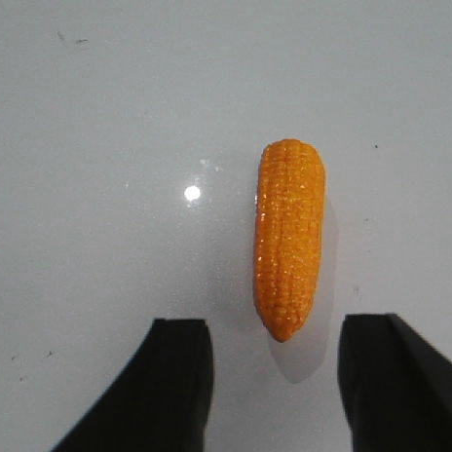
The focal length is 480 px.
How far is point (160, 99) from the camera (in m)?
0.401
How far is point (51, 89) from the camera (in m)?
0.411
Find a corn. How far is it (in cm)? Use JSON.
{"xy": [291, 174], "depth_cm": 31.0}
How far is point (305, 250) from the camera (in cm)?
28.9
